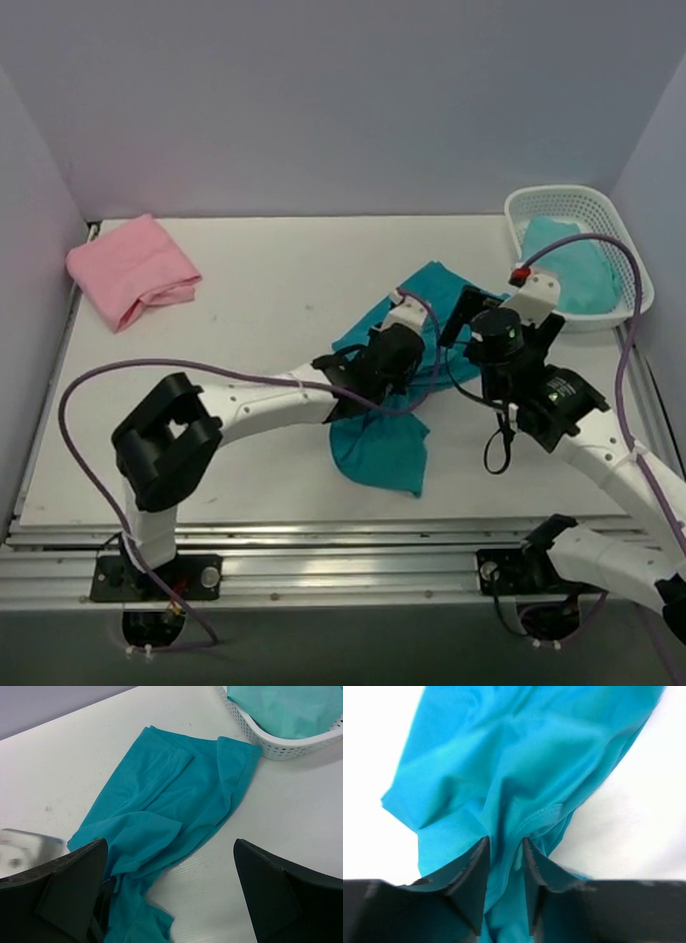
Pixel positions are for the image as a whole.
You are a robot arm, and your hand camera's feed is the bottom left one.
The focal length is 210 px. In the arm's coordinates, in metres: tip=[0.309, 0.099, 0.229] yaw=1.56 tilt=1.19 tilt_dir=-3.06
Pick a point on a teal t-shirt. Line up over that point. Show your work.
Teal t-shirt: at (171, 788)
Where the gripper would land: (198, 865)
Error right in the picture ≈ -0.048 m
Error up in the picture ≈ 0.151 m
Picture right, in the arm's axes = (cos(yaw), sin(yaw)) = (cos(1.56), sin(1.56)) = (0.011, 1.000)
Picture up, in the arm's axes = (-sin(yaw), cos(yaw)) = (-1.000, 0.011)
Move = error right × picture right + error up × picture up = -0.048 × (0.011, 1.000) + 0.151 × (-1.000, 0.011) = (-0.152, -0.046) m
Goal = tip + move = (0.309, 0.099) + (-0.152, -0.046) = (0.157, 0.053) m
Distance to move = √((-0.152)² + (-0.046)²) = 0.159 m
Lined up before moving (within 0.02 m)? 0.159 ≥ 0.02, so no
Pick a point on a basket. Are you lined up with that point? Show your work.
Basket: at (267, 745)
Where the gripper would land: (198, 865)
Error right in the picture ≈ 0.128 m
Error up in the picture ≈ 0.190 m
Picture right, in the arm's axes = (cos(yaw), sin(yaw)) = (cos(1.56), sin(1.56)) = (0.011, 1.000)
Picture up, in the arm's axes = (-sin(yaw), cos(yaw)) = (-1.000, 0.011)
Move = error right × picture right + error up × picture up = 0.128 × (0.011, 1.000) + 0.190 × (-1.000, 0.011) = (-0.189, 0.130) m
Goal = tip + move = (0.309, 0.099) + (-0.189, 0.130) = (0.120, 0.229) m
Distance to move = √((-0.189)² + 0.130²) = 0.229 m
Lined up (within 0.02 m)? 0.229 ≥ 0.02, so no
